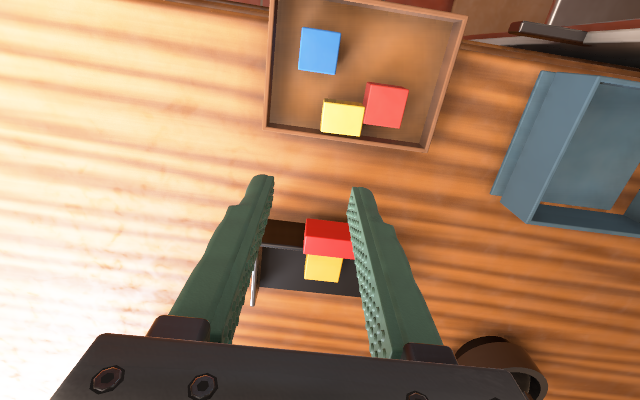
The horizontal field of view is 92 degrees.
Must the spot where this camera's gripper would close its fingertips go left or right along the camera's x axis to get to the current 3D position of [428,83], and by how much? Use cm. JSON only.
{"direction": "right", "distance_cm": 14.6}

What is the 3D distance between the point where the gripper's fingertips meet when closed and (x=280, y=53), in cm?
28.9

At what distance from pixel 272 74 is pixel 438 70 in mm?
212

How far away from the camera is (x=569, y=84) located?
1.173 ft

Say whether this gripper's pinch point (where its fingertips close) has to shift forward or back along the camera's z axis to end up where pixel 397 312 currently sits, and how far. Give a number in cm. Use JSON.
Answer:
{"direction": "back", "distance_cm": 8.2}

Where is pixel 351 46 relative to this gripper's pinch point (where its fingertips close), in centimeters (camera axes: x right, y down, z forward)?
(4.4, -18.8, 21.8)

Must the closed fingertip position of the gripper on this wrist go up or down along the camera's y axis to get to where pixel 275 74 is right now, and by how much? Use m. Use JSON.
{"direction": "up", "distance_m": 0.159}

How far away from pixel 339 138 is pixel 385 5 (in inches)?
6.06

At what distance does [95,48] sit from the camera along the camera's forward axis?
1.286 feet

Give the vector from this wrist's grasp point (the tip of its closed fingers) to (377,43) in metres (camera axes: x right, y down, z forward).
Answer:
(0.076, -0.191, 0.217)

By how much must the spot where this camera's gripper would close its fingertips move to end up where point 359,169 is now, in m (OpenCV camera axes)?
(0.064, -0.043, 0.297)

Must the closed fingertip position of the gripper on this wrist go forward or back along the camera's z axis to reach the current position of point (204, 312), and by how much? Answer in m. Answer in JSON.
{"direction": "back", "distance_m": 0.091}

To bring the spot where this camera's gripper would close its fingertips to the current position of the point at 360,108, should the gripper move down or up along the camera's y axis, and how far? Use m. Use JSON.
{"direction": "up", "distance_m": 0.111}

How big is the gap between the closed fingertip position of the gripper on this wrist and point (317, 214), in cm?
33.1

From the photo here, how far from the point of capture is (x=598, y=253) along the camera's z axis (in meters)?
0.536

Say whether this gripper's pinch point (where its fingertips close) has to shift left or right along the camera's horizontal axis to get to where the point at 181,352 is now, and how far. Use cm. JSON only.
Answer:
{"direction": "left", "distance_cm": 2.1}

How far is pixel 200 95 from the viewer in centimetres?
41.8

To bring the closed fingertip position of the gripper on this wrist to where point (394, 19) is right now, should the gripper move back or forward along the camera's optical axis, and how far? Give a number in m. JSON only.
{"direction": "forward", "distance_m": 0.206}

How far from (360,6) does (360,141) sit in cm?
15.4

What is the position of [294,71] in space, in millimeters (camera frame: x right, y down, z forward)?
(-33, -165, 398)
